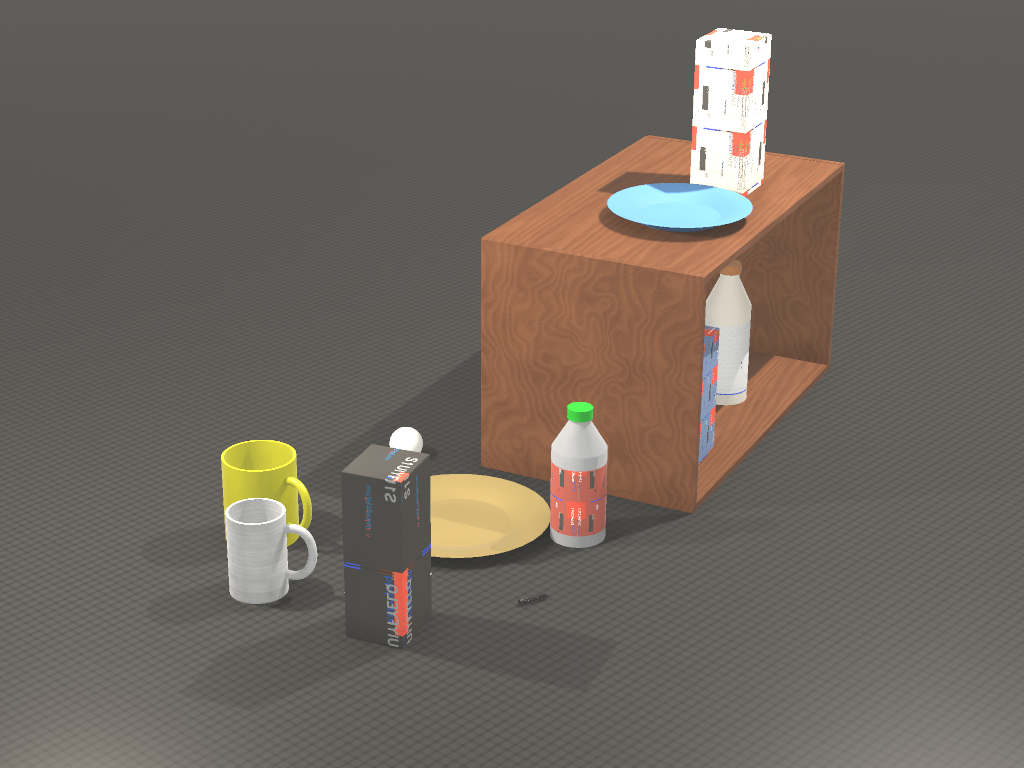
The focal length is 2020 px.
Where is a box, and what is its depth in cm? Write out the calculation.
Location: (730, 109)
Edge pixels: (725, 188), (734, 30)
Size in pixels = √((734 - 725)² + (188 - 30)²) = 158 px
True size ≈ 20.1 cm
Distance = focal length × true size / size in pixels = 2020 × 20.1 / 158 = 257.0 cm
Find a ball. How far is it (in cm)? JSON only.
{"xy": [406, 439], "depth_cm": 257.4}
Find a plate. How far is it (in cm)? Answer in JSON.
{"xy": [483, 515], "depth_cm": 244.6}
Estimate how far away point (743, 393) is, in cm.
275.0
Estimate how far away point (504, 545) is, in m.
2.356
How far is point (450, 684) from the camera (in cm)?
209.7
